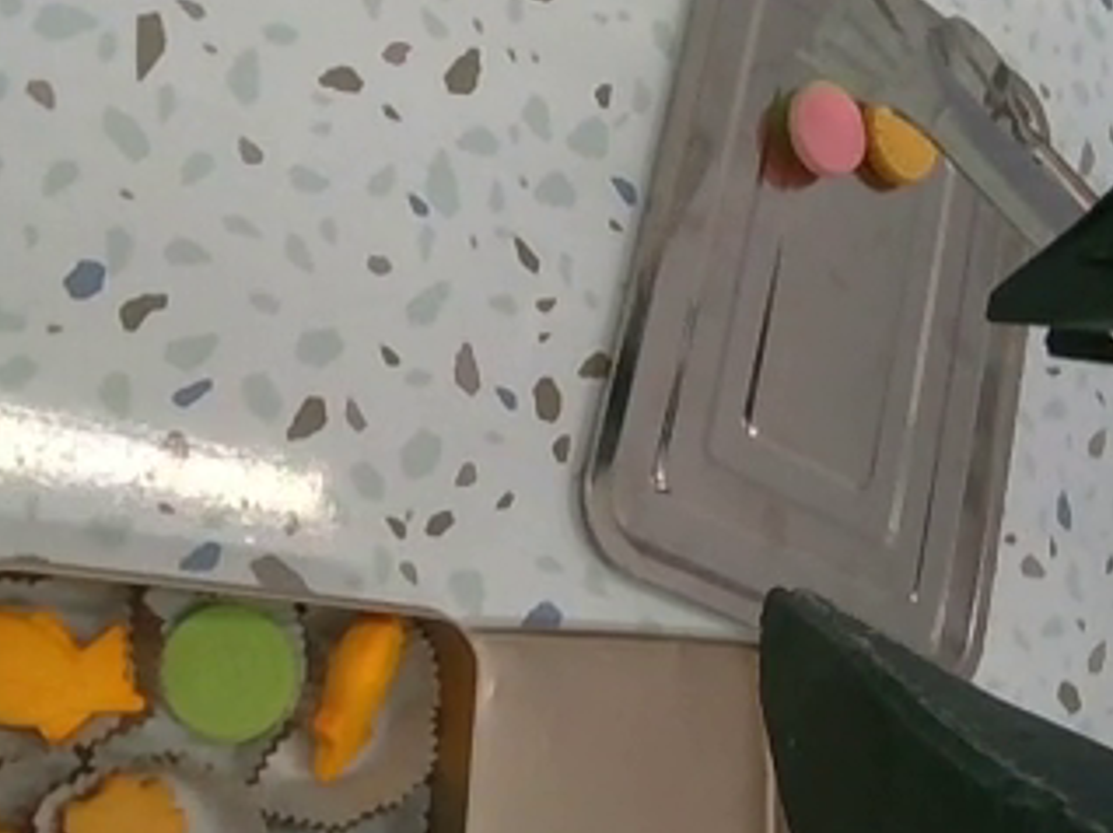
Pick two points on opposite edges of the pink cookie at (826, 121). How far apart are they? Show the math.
Physical size ≈ 4.7 cm
Opposite edges: (826, 82), (826, 176)
Size in the image = 176 - 82 = 94 px
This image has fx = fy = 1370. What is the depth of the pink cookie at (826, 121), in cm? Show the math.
Distance = focal length × physical size / size in the image = 1370 × 4.7 / 94 = 68.5 cm
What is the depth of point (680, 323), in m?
0.606
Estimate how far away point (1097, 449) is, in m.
0.766
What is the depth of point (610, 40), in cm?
60.6
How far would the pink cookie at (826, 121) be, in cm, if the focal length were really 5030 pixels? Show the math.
Distance = focal length × physical size / size in the image = 5030 × 4.7 / 94 = 251.5 cm
